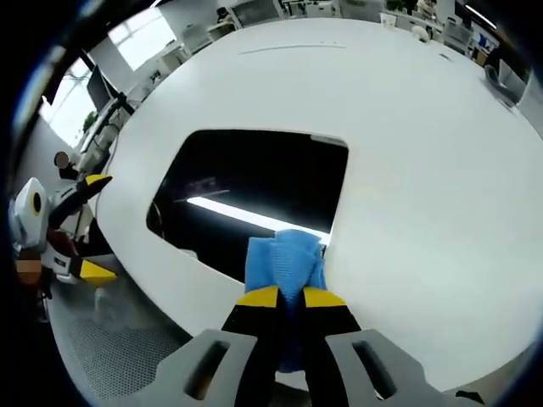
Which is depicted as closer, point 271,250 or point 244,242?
point 271,250

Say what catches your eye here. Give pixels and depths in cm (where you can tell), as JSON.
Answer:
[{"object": "white oval table", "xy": [423, 170], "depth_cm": 14.4}, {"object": "dark rectangular mirror", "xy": [254, 200]}, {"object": "blue cleaning cloth", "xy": [284, 259], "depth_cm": 11.1}]

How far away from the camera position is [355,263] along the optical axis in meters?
0.133

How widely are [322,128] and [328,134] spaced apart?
0.47 inches

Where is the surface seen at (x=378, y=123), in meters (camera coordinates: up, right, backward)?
(0.103, 0.119, -0.176)

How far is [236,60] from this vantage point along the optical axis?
1.158 ft

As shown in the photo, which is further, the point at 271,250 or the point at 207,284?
the point at 207,284

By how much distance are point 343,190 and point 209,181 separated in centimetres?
14.3

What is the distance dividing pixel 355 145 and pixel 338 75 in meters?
0.170

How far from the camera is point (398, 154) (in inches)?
6.17

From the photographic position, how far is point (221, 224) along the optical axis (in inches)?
6.59

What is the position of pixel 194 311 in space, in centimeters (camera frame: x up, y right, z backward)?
(-10.6, -8.8, -14.5)

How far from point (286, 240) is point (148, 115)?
1.811 ft

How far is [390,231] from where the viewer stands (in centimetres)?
13.4

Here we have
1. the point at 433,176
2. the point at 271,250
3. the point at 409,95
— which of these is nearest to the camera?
the point at 271,250

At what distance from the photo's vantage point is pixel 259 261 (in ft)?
0.400

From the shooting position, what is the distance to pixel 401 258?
0.123 m

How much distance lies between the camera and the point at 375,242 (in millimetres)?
134
